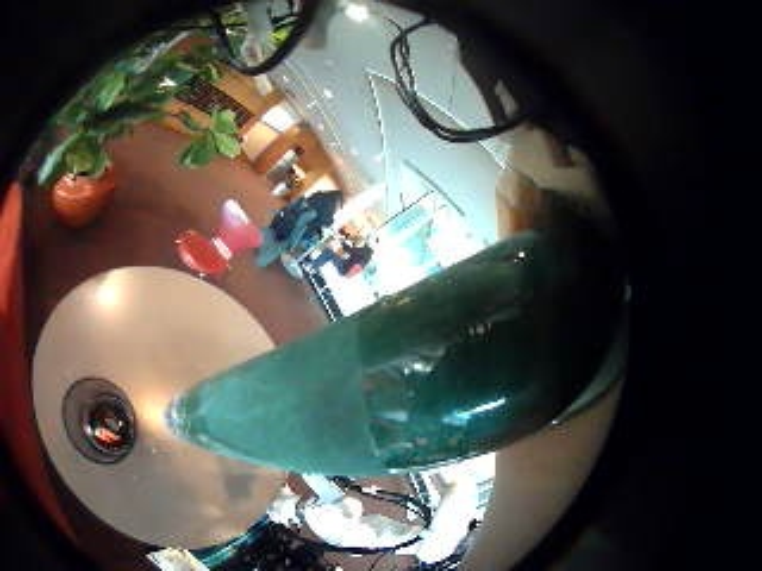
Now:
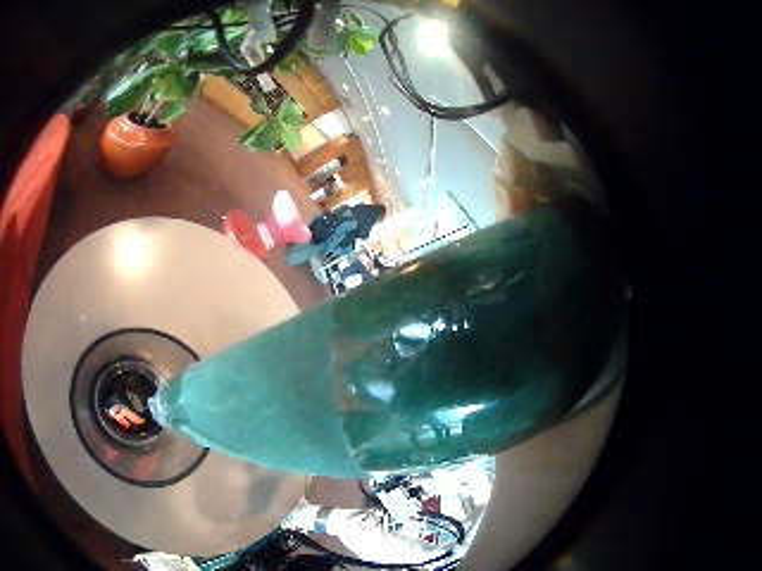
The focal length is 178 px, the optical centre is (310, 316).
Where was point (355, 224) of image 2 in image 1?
[315, 214]
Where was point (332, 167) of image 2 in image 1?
[289, 159]
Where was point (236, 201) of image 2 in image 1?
[191, 218]
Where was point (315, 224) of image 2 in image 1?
[274, 222]
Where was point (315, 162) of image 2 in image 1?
[272, 158]
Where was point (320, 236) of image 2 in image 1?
[282, 233]
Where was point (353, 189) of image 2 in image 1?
[313, 176]
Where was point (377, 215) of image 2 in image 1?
[335, 201]
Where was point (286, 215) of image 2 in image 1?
[237, 223]
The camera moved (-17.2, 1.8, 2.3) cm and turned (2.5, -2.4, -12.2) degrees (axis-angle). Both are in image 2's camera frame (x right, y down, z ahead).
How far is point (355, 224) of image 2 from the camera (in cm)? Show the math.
Match in image 1: (315, 214)
Lens distortion: too large to triangulate
Depth by eye ≈ 209.4 cm
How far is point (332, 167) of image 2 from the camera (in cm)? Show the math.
Match in image 1: (289, 159)
Lens distortion: too large to triangulate
Depth by eye ≈ 498.3 cm
